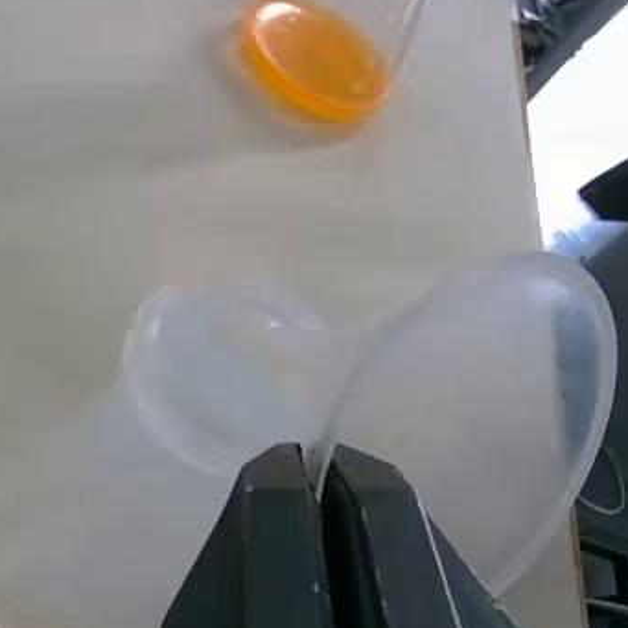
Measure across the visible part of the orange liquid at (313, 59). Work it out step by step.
True size ≈ 8.9 cm
Edges: (243, 24), (385, 95)
Size in pixels = sqrt((385 - 243)^2 + (95 - 24)^2) = 159 px
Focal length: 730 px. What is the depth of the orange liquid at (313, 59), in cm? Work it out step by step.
Depth = focal length * true size / size in pixels = 730 * 8.9 / 159 = 40.9 cm
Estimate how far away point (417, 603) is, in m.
0.063
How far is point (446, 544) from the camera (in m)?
0.072
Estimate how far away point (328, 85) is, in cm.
38.7
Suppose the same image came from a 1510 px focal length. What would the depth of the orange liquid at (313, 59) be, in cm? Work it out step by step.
Depth = focal length * true size / size in pixels = 1510 * 8.9 / 159 = 84.5 cm
